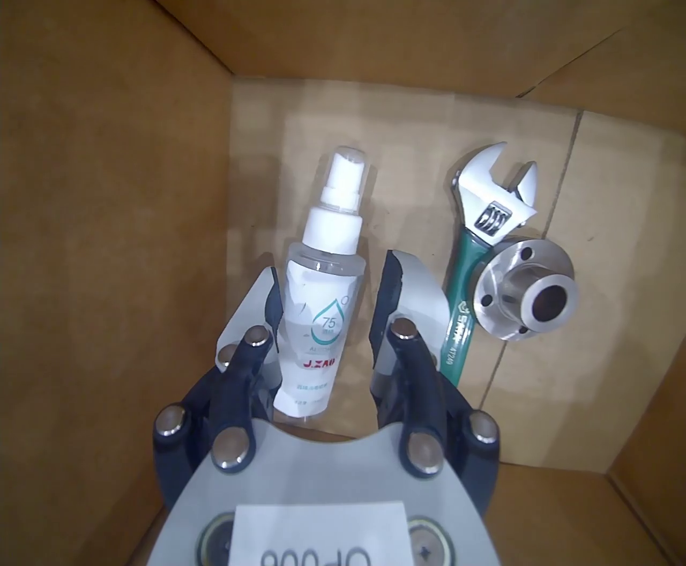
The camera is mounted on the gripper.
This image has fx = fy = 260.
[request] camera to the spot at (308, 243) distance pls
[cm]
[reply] About 10.9 cm
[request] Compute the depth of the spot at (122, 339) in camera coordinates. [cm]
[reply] About 9.3 cm
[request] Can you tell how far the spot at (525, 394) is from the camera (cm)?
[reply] About 15.9 cm
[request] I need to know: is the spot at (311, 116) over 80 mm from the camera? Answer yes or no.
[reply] Yes
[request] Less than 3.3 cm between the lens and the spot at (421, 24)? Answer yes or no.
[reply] No
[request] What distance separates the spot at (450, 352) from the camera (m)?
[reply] About 0.152 m
